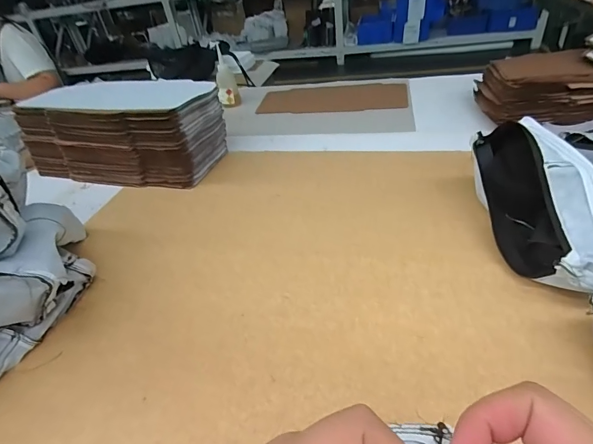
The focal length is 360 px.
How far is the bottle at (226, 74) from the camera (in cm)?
106.3
